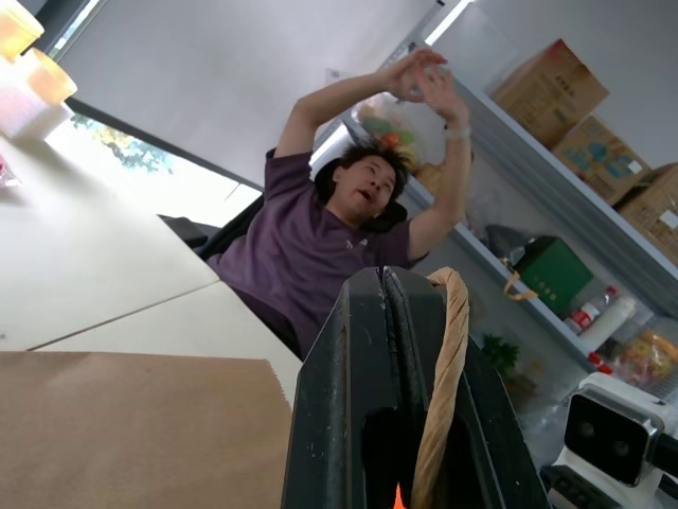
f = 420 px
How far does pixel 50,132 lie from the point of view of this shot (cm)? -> 56
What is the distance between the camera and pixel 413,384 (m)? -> 0.06
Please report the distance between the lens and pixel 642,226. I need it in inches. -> 55
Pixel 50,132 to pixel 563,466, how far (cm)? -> 68
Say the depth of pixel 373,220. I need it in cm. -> 104
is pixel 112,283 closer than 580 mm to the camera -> Yes.
